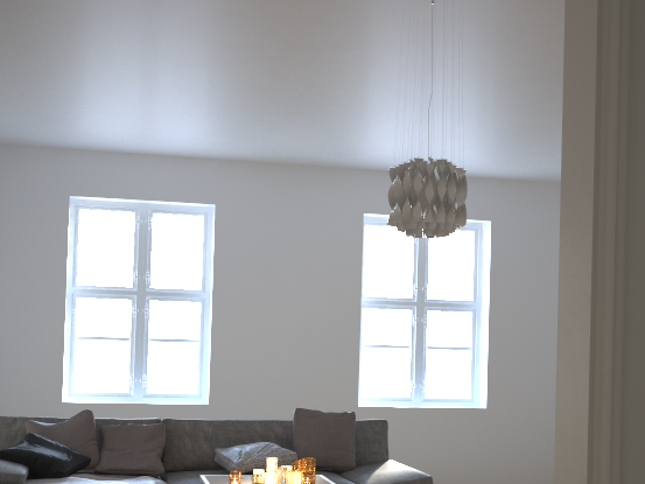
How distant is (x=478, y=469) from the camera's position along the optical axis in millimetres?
9206

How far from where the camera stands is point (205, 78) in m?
6.25

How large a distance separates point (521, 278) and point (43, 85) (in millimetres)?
4758

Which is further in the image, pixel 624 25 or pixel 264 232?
pixel 264 232

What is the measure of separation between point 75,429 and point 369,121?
9.42 feet

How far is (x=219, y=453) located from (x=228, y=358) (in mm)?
2618

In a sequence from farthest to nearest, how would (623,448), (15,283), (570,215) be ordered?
1. (15,283)
2. (570,215)
3. (623,448)

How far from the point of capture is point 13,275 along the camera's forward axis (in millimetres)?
8553

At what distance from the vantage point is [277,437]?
6.56 meters

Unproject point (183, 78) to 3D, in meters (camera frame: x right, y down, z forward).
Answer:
(-0.82, -0.97, 6.27)

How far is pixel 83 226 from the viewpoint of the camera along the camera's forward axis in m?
8.95

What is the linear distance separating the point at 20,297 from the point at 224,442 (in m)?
2.89

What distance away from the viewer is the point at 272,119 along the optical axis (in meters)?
7.31

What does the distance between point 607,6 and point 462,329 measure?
25.4 feet

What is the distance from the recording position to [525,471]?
929 cm

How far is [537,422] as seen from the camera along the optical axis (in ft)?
30.7

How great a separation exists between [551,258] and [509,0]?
5169mm

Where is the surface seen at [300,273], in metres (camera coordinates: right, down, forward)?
(-0.19, 0.28, 9.03)

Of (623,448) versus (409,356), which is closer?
(623,448)

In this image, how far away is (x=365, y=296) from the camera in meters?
9.37

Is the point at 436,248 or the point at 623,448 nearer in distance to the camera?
the point at 623,448

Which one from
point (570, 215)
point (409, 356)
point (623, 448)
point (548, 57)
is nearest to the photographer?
point (623, 448)

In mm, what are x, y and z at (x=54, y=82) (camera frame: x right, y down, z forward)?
(-1637, -971, 6476)
